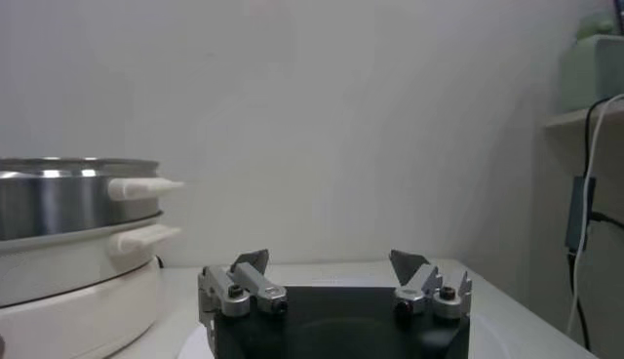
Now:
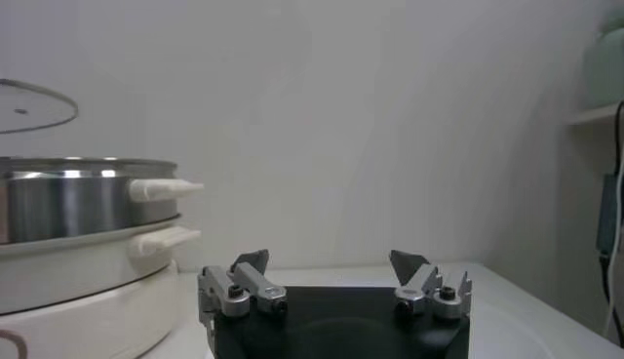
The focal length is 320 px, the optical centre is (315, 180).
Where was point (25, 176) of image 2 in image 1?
[2, 175]
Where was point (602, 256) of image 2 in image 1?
[570, 253]
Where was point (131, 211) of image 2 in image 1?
[111, 209]
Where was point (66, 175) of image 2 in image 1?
[45, 174]
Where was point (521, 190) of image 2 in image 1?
[497, 190]
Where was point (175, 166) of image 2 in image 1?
[156, 165]
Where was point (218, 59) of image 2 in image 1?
[203, 55]
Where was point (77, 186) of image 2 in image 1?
[55, 186]
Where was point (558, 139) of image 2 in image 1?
[534, 142]
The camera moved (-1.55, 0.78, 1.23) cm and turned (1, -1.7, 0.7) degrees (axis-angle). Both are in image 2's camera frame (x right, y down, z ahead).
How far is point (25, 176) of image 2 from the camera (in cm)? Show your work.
Match in image 1: (2, 175)
Lens distortion: small
With the camera's turn undone = (2, 175) rotated by (-1, 1.7, -0.7) degrees = (20, 184)
Parallax in y = 184 - 176 = 8 px, too small to triangulate
Depth by eye: about 27.2 cm
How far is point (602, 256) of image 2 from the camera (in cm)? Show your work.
Match in image 1: (570, 253)
Lens distortion: small
With the camera's turn undone = (570, 253) rotated by (-1, 1.7, -0.7) degrees = (588, 258)
Parallax in x = 588 - 602 = -14 px
Pixels from centre = 588 - 315 = 273 px
Depth = (focal length * move right - pixels from centre * move ahead) / parallax = (320 * (-1.55) - 273 * 1.23) / (-14) = (-496 - 335.79) / (-14) = -831.79 / (-14) = 59.4 cm
